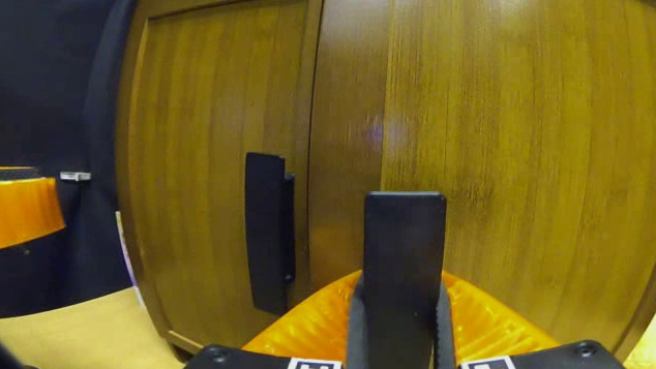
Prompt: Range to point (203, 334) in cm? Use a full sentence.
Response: In camera coordinates, point (203, 334) has a depth of 36.2 centimetres.

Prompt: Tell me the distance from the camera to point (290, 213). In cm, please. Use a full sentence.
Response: Point (290, 213) is at a depth of 25.4 centimetres.

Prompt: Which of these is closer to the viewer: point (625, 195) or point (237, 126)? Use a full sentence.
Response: Depth-wise, of point (625, 195) and point (237, 126), the nearer is point (625, 195).

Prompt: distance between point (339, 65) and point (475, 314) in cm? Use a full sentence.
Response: Point (339, 65) and point (475, 314) sit about 15.3 centimetres from each other.

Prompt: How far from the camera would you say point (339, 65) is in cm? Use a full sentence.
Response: The camera's distance to point (339, 65) comes out to 17.2 centimetres.

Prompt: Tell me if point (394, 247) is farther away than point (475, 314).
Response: Yes.

